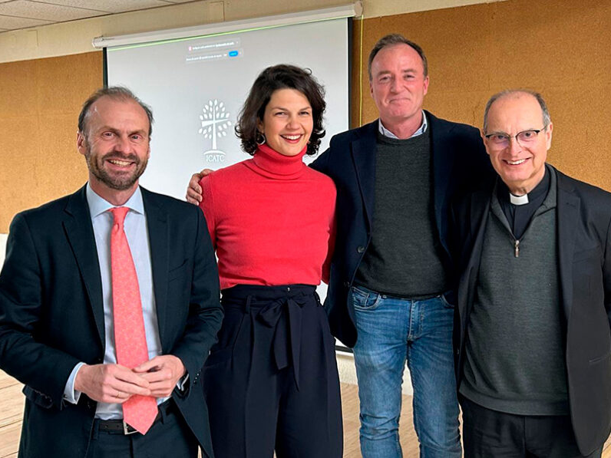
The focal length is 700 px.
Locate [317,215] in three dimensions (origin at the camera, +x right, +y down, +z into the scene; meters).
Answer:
(0.04, -0.05, 2.33)

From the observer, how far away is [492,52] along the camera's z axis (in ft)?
13.6

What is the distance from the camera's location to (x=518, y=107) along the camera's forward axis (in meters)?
2.04

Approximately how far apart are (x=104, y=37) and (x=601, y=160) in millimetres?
4197

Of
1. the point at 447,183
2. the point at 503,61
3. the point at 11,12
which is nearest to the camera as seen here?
the point at 447,183

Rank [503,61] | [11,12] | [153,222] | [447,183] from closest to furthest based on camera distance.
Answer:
[153,222]
[447,183]
[503,61]
[11,12]

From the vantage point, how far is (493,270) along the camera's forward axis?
2.05 meters

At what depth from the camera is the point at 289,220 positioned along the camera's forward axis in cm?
225

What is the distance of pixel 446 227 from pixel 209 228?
776 mm

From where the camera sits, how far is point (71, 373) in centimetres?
175

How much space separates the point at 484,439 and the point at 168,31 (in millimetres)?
4428

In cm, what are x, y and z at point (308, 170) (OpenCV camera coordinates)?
(1, -20, 241)

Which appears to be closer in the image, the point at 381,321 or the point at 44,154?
the point at 381,321

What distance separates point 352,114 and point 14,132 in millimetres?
3916

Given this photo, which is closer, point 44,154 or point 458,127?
point 458,127

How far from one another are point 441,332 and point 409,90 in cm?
83

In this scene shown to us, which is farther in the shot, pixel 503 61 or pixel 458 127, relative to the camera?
pixel 503 61

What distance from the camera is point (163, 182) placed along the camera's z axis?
5858 mm

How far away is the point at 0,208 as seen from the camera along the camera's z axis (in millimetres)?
7176

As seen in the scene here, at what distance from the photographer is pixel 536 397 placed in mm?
2012

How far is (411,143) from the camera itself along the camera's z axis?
2.43 m

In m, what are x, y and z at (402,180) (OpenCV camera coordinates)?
(0.33, -0.17, 2.41)

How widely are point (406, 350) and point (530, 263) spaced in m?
0.66
